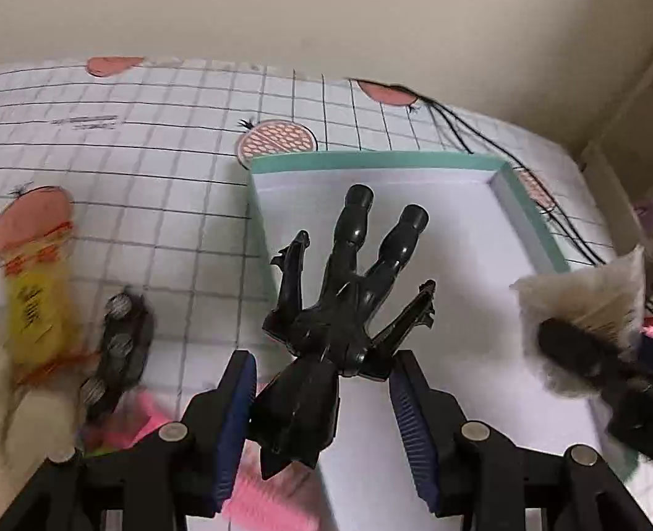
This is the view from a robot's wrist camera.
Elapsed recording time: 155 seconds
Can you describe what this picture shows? A black gripper holds a shiny black figure-like object above a white tray with teal edges, with a yellow packet, pink items and black cables around it on a grid-patterned cloth.
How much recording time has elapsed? The elapsed recording time is 155 seconds.
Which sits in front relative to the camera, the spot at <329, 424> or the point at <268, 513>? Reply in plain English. Between the point at <268, 513> and the spot at <329, 424>, the nearer to the camera turns out to be the spot at <329, 424>.
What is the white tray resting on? A grid-patterned tablecloth
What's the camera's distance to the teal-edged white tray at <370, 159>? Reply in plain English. The range from the camera to the teal-edged white tray at <370, 159> is 10.5 inches.
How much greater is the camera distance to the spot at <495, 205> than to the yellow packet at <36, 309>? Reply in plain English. From the viewpoint, the spot at <495, 205> is farther than the yellow packet at <36, 309> by approximately 6.0 inches.
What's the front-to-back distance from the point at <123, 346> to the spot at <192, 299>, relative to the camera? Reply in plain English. Compared with the point at <123, 346>, the spot at <192, 299> is farther from the lens by 2.0 inches.
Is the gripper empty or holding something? The gripper is holding a shiny black object between its jaws.
